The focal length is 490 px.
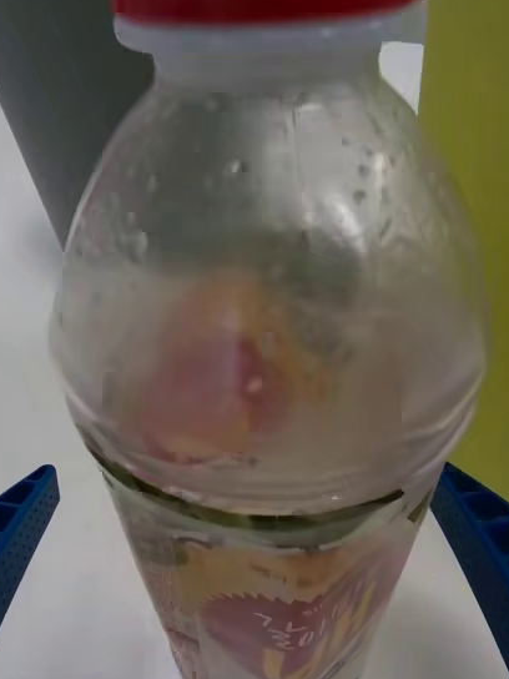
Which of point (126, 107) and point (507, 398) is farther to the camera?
point (126, 107)

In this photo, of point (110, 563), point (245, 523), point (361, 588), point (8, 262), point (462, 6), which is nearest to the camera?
point (245, 523)

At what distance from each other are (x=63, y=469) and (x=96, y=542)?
0.045 m

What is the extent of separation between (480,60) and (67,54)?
212 millimetres

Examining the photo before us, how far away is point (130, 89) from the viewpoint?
0.261 m

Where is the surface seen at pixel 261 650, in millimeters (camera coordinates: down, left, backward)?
(63, -1, -99)

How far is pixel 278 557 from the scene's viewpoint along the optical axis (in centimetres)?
7.4

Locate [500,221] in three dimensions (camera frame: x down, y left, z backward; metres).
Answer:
(-0.033, -0.069, -0.138)

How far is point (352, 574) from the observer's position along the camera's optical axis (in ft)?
0.281

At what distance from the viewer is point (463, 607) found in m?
0.194

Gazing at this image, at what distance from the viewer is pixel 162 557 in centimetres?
8.6

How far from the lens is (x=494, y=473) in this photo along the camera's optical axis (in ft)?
0.648

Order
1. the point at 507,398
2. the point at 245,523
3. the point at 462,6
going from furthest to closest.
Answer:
the point at 507,398
the point at 462,6
the point at 245,523

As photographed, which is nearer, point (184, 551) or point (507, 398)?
point (184, 551)

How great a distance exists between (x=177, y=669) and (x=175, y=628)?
79 mm

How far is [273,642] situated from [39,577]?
139 millimetres

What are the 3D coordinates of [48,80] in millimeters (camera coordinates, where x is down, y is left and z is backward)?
(-142, 113, -261)

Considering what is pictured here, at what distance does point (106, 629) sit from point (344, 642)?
0.369 feet

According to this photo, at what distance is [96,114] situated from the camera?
0.271m

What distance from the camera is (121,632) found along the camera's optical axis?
0.591ft

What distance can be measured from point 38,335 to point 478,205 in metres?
0.274

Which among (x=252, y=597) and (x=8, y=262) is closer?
(x=252, y=597)

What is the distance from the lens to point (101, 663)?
172 millimetres
